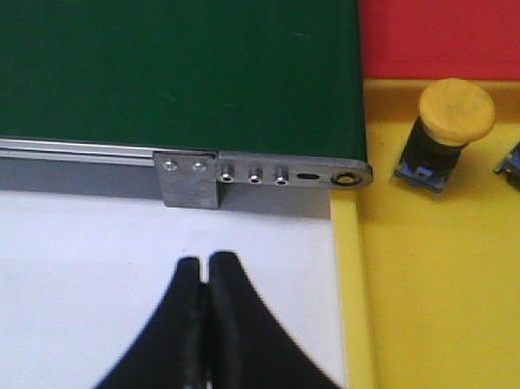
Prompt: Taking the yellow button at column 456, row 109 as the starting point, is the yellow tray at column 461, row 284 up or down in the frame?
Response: down

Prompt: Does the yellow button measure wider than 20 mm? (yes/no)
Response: yes

